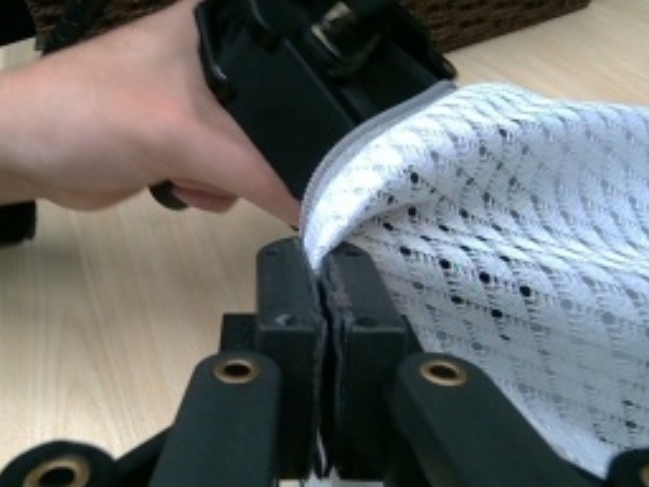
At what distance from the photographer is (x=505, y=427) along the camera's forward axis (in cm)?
6.2

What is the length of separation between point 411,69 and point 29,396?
203mm

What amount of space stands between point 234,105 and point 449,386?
0.350 feet

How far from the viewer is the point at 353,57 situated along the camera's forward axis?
15.8cm

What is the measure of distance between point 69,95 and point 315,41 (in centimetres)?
9.3

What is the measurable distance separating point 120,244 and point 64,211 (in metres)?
0.052

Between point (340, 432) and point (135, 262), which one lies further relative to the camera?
point (135, 262)

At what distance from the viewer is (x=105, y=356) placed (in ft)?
0.775

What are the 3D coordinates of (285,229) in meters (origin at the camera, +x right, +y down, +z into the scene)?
(-0.021, -0.007, 0.286)

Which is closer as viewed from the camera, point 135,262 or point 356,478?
point 356,478

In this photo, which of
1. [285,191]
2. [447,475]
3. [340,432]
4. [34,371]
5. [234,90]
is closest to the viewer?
[447,475]

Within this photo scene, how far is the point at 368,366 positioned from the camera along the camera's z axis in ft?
0.252

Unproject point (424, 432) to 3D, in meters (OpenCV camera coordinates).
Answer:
(0.011, 0.021, 0.063)

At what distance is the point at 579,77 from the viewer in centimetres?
36.6

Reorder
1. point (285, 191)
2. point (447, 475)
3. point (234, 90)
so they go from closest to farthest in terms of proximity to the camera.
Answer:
1. point (447, 475)
2. point (234, 90)
3. point (285, 191)

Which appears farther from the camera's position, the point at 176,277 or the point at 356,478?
the point at 176,277

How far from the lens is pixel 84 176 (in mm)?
191

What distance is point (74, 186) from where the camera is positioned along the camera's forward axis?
19.7 centimetres

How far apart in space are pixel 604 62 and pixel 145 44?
1.022ft

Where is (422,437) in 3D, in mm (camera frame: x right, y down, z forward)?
(11, 22, 63)

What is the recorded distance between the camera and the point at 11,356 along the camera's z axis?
9.36 inches

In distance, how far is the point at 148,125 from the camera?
17.5cm

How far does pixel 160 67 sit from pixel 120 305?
127 mm
